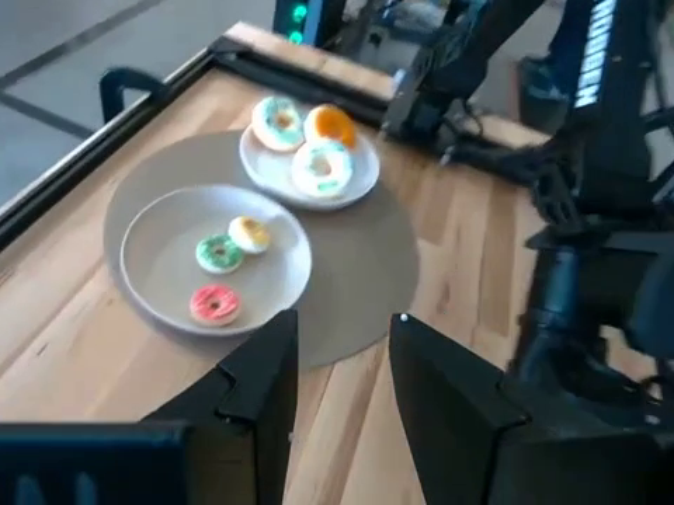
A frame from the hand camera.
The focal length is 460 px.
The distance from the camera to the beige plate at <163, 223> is 19.8 inches.
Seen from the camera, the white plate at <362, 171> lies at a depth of 25.0 inches.
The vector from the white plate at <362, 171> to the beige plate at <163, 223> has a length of 11.0 inches.
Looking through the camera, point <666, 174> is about 25.5 inches away.
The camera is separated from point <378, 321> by 20.2 inches.
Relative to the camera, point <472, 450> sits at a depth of 2.7 inches.
